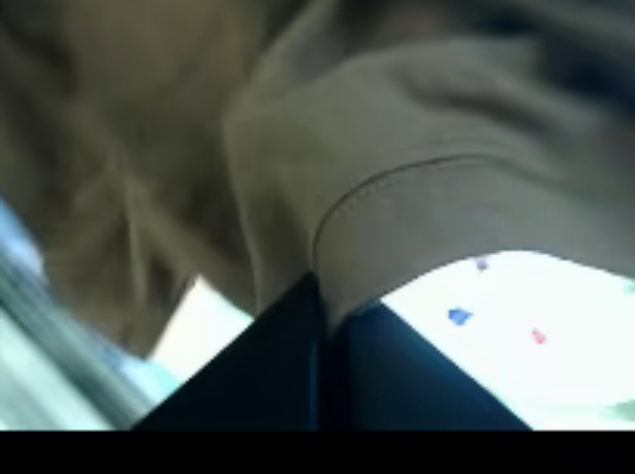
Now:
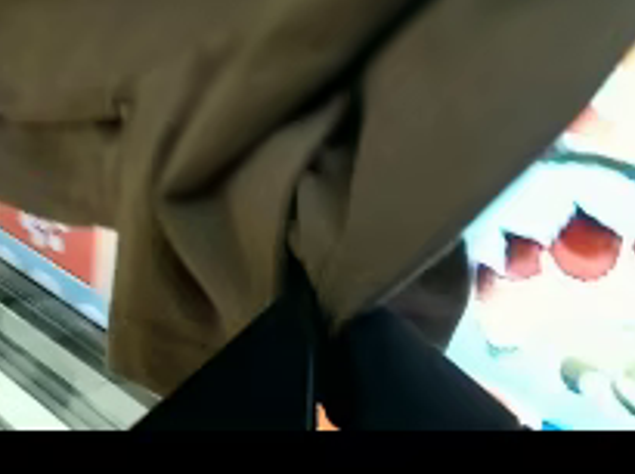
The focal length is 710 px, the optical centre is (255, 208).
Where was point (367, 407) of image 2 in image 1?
on the gripper
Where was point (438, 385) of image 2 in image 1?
on the gripper
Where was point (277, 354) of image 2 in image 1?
on the gripper
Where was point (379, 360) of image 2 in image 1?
on the gripper
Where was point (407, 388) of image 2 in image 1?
on the gripper
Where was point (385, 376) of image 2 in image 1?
on the gripper
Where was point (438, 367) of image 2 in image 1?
on the gripper
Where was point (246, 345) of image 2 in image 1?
on the gripper
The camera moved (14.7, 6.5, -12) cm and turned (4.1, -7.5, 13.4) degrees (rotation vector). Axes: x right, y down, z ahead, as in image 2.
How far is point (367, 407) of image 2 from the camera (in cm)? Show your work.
Match in image 1: it moves with the camera, so can't triangulate
Estimated depth: about 11.3 cm
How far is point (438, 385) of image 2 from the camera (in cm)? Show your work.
Match in image 1: it moves with the camera, so can't triangulate
Estimated depth: about 11.0 cm
